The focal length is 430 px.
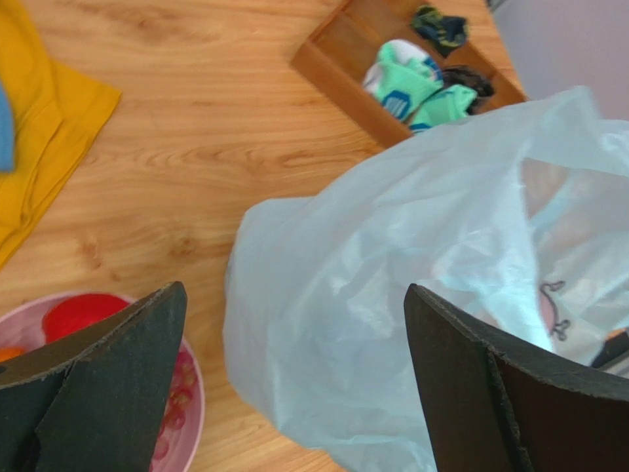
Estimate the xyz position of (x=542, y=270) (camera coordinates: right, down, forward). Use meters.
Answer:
(0.190, 0.029, 0.362)

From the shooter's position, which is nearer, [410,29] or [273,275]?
[273,275]

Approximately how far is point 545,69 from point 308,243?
798 mm

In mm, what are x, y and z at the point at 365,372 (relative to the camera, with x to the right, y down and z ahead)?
(28, 75, 233)

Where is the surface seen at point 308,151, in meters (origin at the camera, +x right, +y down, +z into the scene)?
(-0.009, -0.109, 0.548)

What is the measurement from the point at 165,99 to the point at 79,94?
89mm

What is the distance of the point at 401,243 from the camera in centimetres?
23.9

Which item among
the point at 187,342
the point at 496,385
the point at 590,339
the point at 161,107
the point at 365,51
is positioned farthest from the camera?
the point at 365,51

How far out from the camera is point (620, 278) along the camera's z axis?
343 mm

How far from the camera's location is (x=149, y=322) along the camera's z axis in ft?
0.36

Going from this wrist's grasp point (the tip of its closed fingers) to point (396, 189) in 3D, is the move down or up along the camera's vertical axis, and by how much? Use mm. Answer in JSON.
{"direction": "up", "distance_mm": 49}

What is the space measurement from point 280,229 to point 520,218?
0.480 feet

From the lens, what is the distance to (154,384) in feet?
0.38

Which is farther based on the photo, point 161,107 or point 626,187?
point 161,107

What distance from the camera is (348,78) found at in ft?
1.82

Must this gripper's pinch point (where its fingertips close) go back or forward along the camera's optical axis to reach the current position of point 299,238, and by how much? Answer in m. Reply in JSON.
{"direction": "forward", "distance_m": 0.125}

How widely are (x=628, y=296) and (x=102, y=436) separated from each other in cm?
39.9

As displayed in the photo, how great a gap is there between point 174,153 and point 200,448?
303 millimetres

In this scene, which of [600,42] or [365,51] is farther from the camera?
[600,42]

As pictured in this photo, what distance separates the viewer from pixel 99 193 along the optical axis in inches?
16.33

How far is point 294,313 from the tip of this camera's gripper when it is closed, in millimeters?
103

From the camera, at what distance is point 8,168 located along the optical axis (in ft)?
1.19

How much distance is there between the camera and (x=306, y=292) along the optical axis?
0.25m

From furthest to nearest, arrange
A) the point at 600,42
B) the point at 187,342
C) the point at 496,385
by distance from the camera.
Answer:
the point at 600,42 → the point at 187,342 → the point at 496,385

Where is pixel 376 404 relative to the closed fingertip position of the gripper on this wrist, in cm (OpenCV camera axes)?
(4.1, 7.2, 8.5)

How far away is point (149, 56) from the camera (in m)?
0.49

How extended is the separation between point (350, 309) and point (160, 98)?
366 mm
